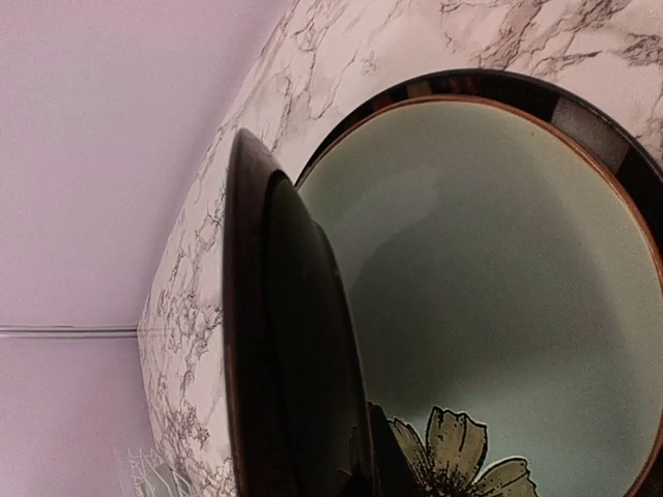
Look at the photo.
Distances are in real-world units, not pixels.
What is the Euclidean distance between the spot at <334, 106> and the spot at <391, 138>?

approx. 95 millimeters

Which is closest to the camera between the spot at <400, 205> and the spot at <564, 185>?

the spot at <564, 185>

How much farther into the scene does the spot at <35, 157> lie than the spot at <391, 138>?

approx. 210 millimeters

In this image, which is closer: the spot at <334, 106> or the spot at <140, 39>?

the spot at <334, 106>

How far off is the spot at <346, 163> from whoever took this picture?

approx. 159 millimeters

